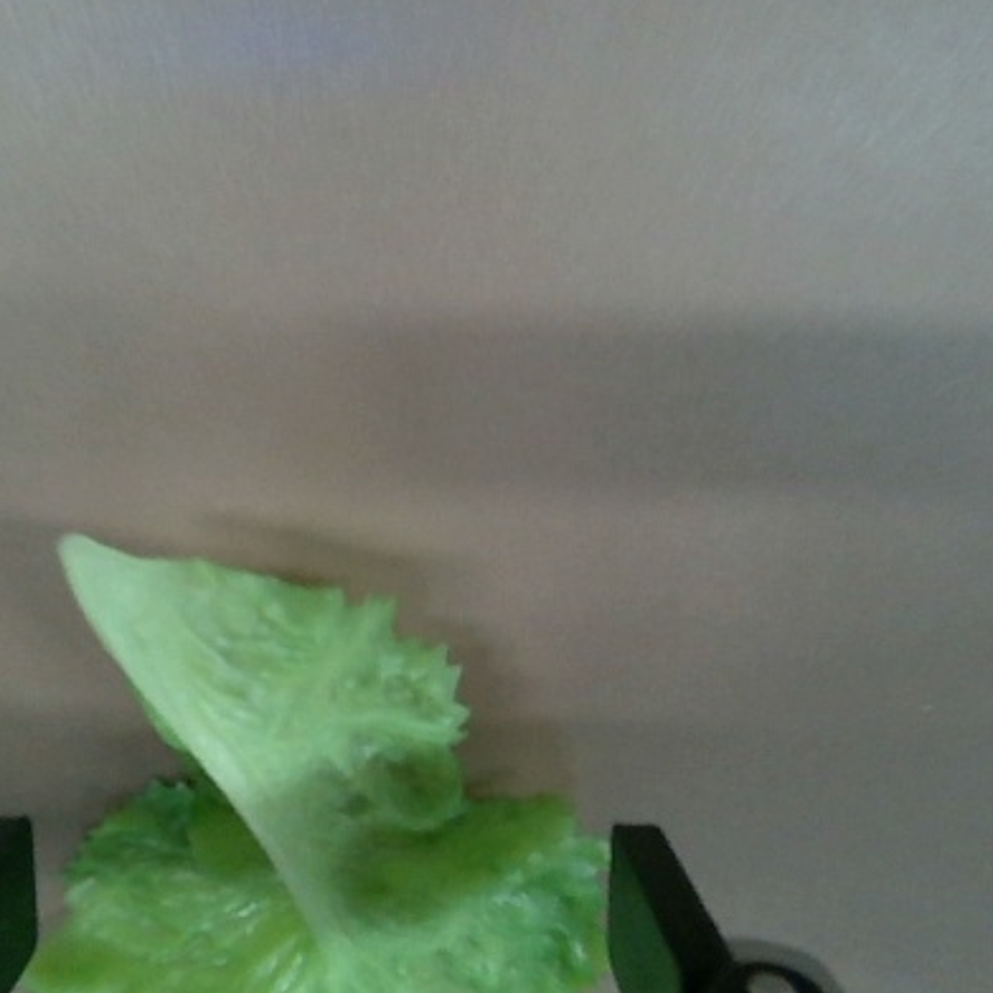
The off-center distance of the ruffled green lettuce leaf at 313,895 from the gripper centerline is 0.3cm left.
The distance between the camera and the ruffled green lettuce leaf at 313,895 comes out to 16.5cm.
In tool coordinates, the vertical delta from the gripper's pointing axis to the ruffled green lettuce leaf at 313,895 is 0.9cm down.
